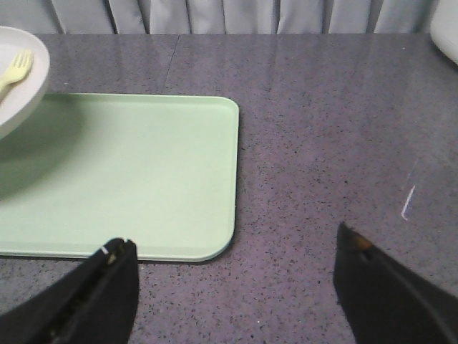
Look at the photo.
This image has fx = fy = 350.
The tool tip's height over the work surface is 18 cm.
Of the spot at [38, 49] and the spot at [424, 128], the spot at [38, 49] is higher.
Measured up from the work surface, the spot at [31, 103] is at 9 cm.
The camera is 28 cm above the work surface.
